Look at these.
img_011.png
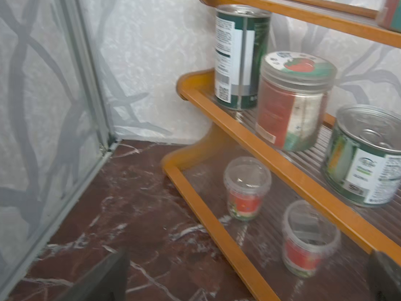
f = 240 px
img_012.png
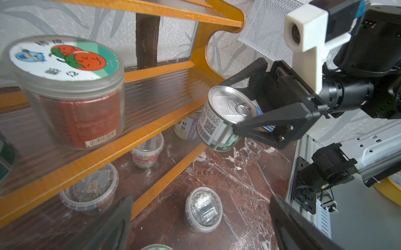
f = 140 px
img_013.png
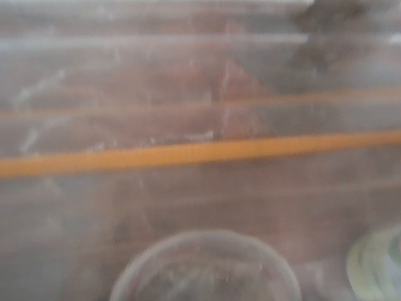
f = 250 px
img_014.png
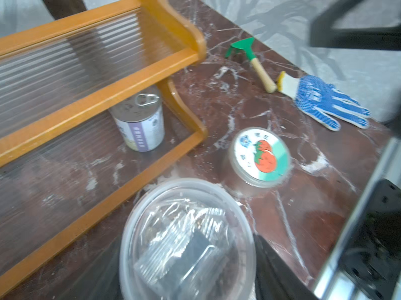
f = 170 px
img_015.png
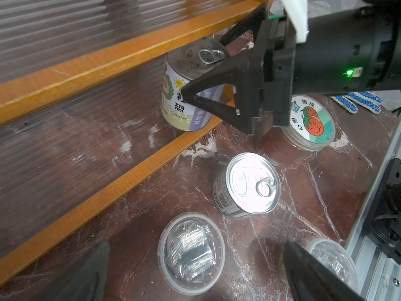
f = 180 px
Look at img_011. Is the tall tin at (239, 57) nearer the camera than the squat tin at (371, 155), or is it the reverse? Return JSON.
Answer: {"answer": "squat tin"}
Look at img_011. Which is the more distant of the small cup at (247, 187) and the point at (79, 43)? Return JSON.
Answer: {"answer": "point at (79, 43)"}
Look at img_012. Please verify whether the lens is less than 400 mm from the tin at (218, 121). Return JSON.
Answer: {"answer": true}
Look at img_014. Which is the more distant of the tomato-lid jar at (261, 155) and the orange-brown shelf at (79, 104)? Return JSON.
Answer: {"answer": "tomato-lid jar"}
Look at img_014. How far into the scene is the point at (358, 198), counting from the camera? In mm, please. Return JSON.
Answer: {"answer_mm": 335}
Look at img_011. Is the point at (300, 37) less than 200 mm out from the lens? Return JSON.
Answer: {"answer": false}
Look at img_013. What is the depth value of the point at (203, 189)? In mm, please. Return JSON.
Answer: {"answer_mm": 183}
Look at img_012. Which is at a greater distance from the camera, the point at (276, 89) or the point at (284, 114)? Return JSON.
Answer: {"answer": "point at (276, 89)"}
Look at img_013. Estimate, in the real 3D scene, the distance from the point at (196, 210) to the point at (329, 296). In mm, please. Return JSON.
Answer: {"answer_mm": 103}
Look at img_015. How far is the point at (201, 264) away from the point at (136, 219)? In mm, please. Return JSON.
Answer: {"answer_mm": 104}
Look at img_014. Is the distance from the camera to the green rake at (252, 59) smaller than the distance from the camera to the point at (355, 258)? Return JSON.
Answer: {"answer": false}
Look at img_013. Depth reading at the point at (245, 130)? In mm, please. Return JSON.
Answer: {"answer_mm": 208}
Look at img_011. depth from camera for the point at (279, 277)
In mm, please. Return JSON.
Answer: {"answer_mm": 324}
